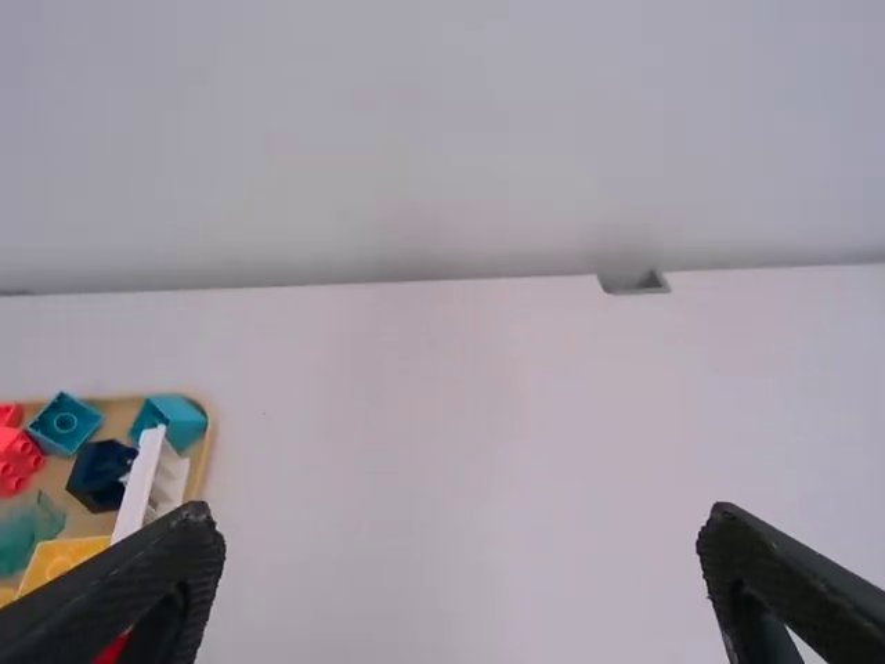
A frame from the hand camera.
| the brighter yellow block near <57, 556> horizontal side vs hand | left |
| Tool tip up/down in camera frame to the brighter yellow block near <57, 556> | down |
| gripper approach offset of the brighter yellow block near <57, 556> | 6 in |
